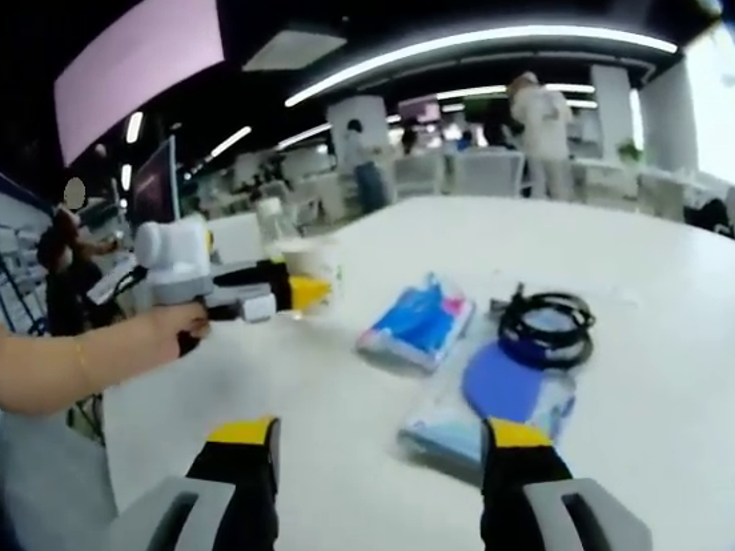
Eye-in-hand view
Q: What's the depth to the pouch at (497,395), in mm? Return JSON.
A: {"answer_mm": 199}
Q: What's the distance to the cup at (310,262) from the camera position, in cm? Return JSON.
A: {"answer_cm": 28.7}
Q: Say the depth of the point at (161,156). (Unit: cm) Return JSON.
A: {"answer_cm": 48.5}
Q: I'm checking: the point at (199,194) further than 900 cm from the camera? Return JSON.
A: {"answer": false}
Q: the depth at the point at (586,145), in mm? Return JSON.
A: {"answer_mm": 3378}
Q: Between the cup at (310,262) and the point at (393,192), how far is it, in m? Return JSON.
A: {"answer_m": 2.810}
